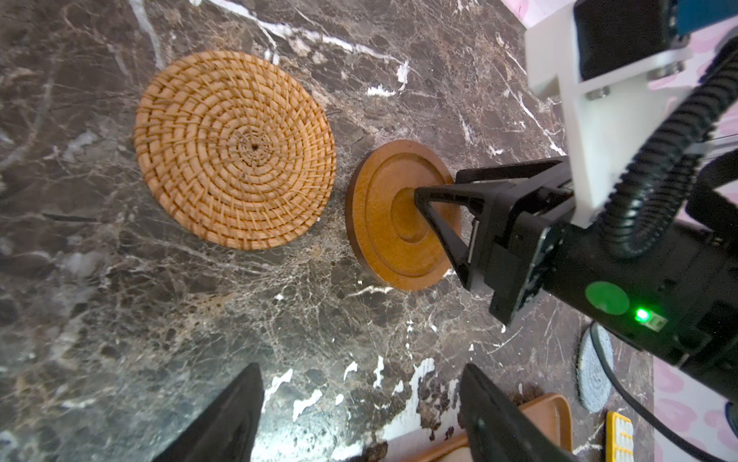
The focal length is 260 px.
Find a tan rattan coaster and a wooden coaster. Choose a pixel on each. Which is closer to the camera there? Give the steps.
Tan rattan coaster: at (234, 138), depth ≈ 14.6 cm
Wooden coaster: at (396, 244), depth ≈ 19.5 cm
Depths: 14.6 < 19.5
Answer: tan rattan coaster
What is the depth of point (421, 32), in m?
0.23
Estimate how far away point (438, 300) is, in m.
0.23
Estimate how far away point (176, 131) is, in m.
0.13
